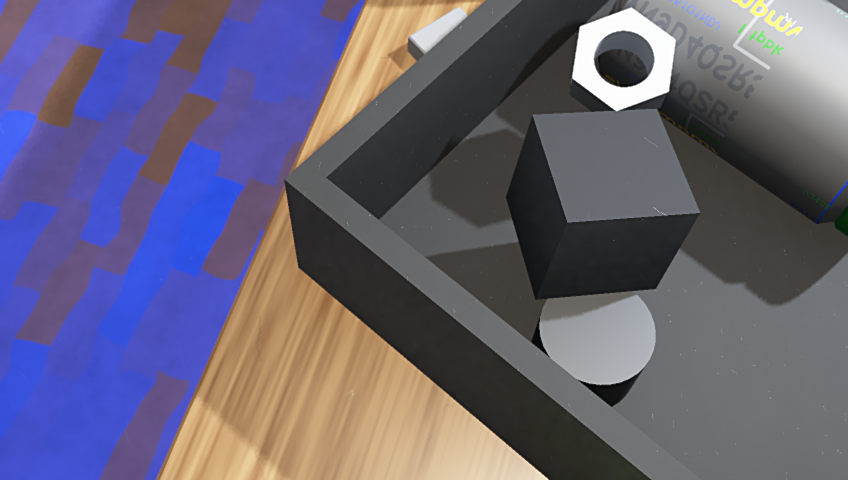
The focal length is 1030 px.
Operator: Where along the depth axis is the cube at column 598, row 202, counting from the camera in cm? Leave out the unit.
Robot: 36.8
Operator: Which one is more distant from the lens: point column 202, row 360 or point column 454, row 161?
Robot: point column 202, row 360
Operator: Guess how far the nut at column 632, row 40 is from the lens. (Unit: cm) Leave out the unit.
Robot: 42.8
Operator: From this vantage point, how far off is the cylinder at column 598, row 340 in cm? Leave out the unit.
Robot: 40.0
Operator: Which would the camera see as farther away: point column 407, row 134 or point column 216, row 22?
Robot: point column 216, row 22
Operator: Could you estimate how far point column 687, row 434 is from the camera in cm? Leave out the unit.
Robot: 41.9
Operator: What distance is point column 747, row 327 from the camera at in cm? Leave out the unit.
Robot: 44.3
